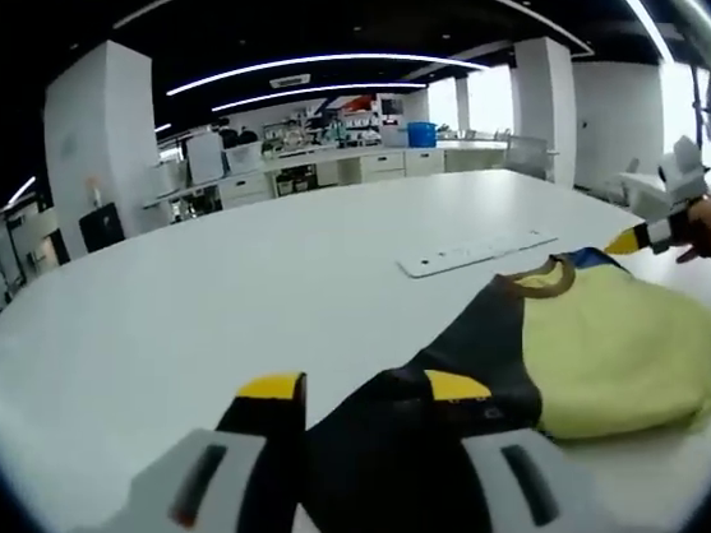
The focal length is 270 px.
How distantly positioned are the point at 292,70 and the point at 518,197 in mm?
6024

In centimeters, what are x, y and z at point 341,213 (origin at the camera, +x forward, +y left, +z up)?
(59.1, 3.1, 11.8)

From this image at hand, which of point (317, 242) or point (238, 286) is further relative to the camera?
point (317, 242)

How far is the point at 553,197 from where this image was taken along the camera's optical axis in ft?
1.962

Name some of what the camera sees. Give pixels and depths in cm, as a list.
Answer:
- brown collar (554, 288): 25.1 cm
- flat white rectangular strip (476, 254): 36.0 cm
- large white round table (195, 332): 26.9 cm

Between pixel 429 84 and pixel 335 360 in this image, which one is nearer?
pixel 335 360

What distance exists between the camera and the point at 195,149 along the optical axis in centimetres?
172.4

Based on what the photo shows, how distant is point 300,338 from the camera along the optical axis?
0.252m

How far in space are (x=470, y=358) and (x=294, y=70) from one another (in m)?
6.386

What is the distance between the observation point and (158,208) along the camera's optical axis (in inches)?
82.81

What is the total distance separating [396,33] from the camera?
322.0 cm

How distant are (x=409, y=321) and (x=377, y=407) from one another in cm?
10.3

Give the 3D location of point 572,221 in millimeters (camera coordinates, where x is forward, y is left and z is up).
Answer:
(436, -469, 95)

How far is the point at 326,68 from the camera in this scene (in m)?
4.847

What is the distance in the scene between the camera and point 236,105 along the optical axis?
5.299 metres

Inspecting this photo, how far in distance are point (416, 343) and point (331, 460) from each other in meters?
0.128

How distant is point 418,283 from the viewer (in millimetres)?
314

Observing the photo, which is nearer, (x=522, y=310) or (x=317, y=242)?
(x=522, y=310)
